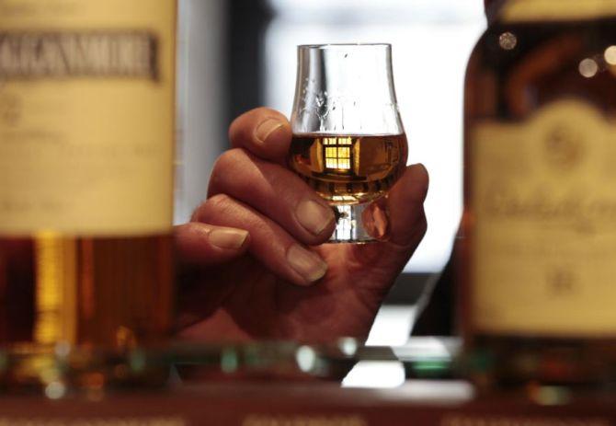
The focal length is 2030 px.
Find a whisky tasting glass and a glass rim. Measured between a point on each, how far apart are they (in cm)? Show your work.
Whisky tasting glass: pixel (348, 132), depth: about 90.0 cm
Glass rim: pixel (341, 45), depth: about 92.1 cm
Gap across the image: about 4.1 cm
Depth gap = 92.1 - 90.0 = 2.1 cm
Total distance = sqrt(gap across the image^2 + depth gap^2) = sqrt(4.1^2 + 2.1^2) = 4.6 cm
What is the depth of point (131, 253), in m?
0.640
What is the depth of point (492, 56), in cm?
64.4
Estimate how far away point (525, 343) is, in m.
0.621
